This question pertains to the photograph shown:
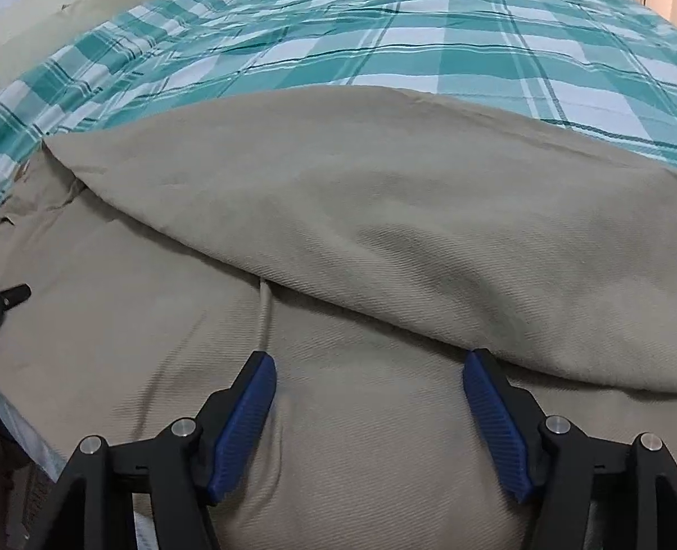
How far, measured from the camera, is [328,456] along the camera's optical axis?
0.307 feet

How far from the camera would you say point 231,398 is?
0.089 meters

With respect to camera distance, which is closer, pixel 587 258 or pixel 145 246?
pixel 587 258

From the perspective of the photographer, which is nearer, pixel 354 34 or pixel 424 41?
pixel 424 41

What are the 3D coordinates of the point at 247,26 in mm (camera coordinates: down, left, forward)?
(-540, 212, 599)

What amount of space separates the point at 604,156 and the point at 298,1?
0.952 m

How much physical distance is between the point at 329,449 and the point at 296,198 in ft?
0.344

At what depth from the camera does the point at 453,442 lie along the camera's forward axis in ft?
0.295

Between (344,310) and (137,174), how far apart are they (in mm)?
202

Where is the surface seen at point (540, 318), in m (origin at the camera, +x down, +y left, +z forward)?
(0.014, -0.064, 0.097)

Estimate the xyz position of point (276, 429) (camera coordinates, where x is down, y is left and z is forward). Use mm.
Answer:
(49, 21, 102)

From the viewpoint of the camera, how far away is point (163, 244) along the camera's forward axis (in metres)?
0.174

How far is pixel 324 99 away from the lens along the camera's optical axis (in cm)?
21.1

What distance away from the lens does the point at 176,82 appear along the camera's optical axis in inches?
16.89

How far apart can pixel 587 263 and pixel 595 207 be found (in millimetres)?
28

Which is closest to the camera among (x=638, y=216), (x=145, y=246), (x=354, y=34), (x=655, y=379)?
(x=655, y=379)

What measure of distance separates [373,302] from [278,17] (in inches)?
29.82

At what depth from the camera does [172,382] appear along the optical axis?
0.394 feet

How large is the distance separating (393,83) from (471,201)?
16.0cm

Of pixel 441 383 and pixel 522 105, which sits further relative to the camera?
pixel 522 105

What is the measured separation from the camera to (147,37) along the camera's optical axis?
0.738 m

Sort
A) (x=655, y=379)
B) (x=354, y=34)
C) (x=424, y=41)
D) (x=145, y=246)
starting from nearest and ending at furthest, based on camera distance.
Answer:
(x=655, y=379) → (x=145, y=246) → (x=424, y=41) → (x=354, y=34)

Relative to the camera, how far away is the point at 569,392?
9.1 cm
